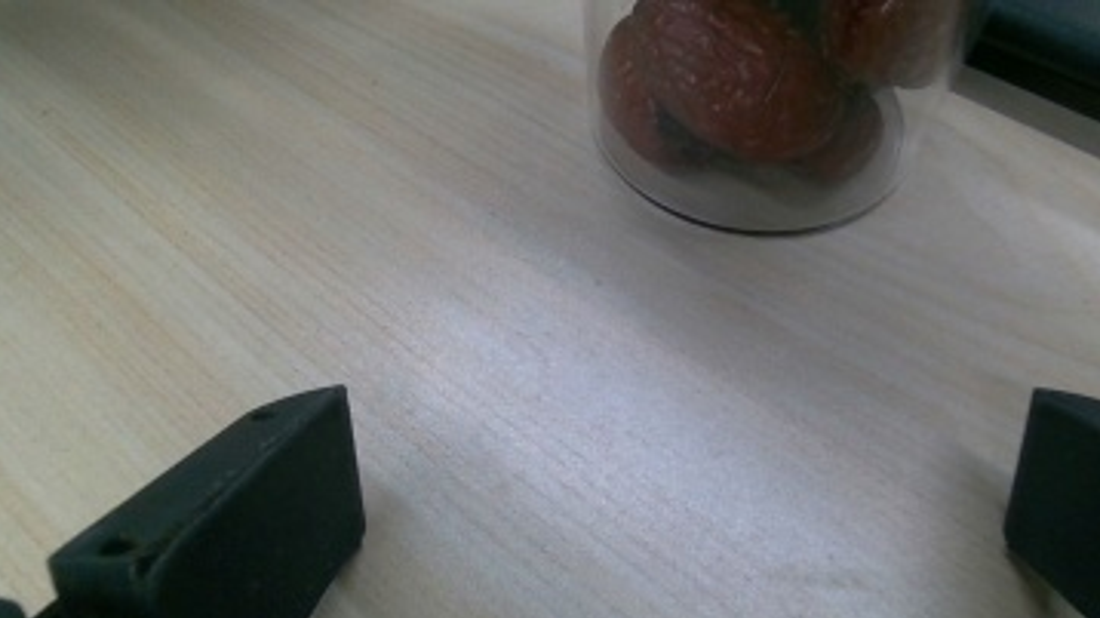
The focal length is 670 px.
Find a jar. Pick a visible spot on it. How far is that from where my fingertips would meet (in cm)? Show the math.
Where the fingertips would meet: at (675, 407), depth ≈ 11.2 cm
Jar: at (766, 99), depth ≈ 9.8 cm
Forward = object depth - fingertip depth = 9.8 - 11.2 = -1.4 cm
Right of the fingertips ≈ 1.2 cm
Down from the fingertips ≈ -4.6 cm
Total distance = √(forward² + right² + down²) = √((-1.4)² + 1.2² + (-4.6)²) = 5.0 cm
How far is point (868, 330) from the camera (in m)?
0.112
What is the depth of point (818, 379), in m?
0.108
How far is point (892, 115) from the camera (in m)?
0.104
